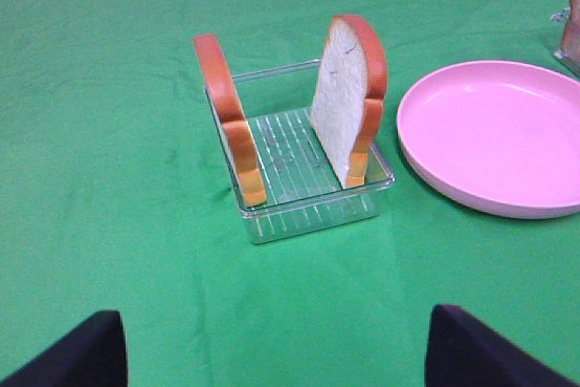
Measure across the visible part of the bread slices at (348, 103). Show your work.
Real size ≈ 13.8 cm
Edge pixels: (334, 172), (365, 20)
Size in the image = √((365 - 334)² + (172 - 20)²) = 155 px
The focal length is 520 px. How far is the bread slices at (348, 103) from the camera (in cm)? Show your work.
Distance from the camera = focal length · real size / size in the image = 520 · 13.8 / 155 = 46.3 cm
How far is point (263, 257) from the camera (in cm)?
44.0
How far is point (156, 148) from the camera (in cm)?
53.8
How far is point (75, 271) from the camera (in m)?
0.440
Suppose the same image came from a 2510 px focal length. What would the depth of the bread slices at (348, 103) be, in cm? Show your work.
Distance from the camera = focal length · real size / size in the image = 2510 · 13.8 / 155 = 223.5 cm
